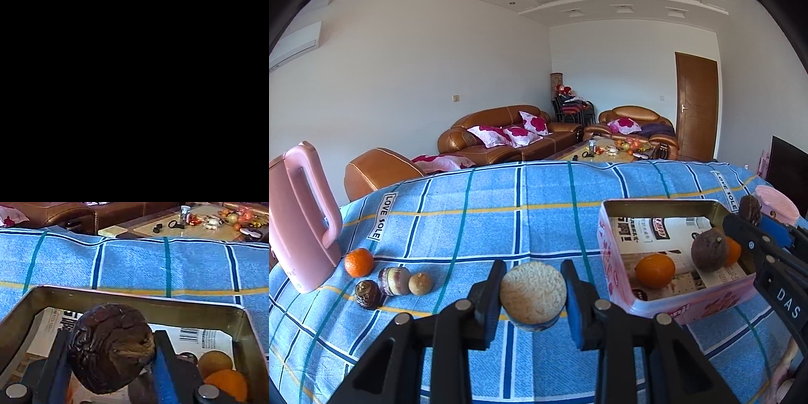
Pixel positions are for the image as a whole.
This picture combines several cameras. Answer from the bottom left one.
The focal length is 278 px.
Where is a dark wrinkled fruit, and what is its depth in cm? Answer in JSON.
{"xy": [109, 354], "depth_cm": 10.2}
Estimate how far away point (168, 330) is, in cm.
25.6
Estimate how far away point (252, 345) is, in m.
0.196
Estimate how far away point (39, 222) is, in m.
1.880
